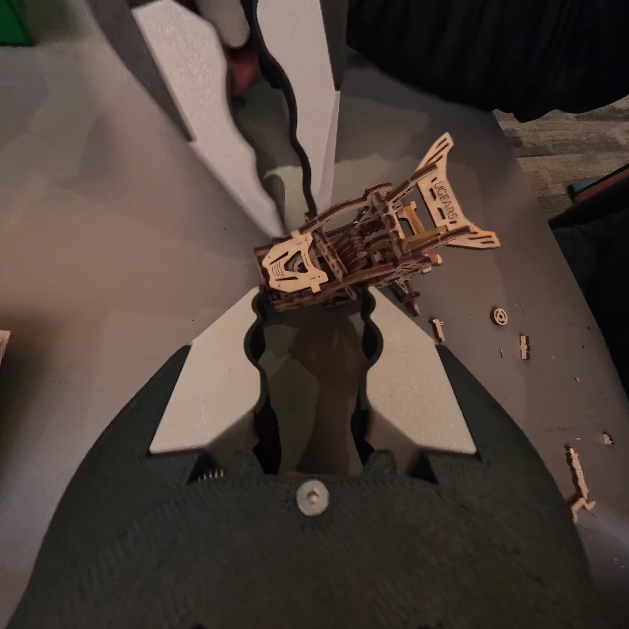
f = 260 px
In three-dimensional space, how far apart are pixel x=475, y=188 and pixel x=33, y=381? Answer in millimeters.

About 323 mm, straight-line.

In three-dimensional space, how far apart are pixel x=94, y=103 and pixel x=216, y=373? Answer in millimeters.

About 184 mm, straight-line.

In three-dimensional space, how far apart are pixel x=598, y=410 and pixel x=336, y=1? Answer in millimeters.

About 315 mm, straight-line.

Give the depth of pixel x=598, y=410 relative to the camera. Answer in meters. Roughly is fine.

That's 0.21 m.

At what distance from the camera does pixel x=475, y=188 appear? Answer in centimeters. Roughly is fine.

It's roughly 23 cm from the lens.

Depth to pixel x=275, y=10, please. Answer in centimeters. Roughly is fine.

Close to 10 cm.

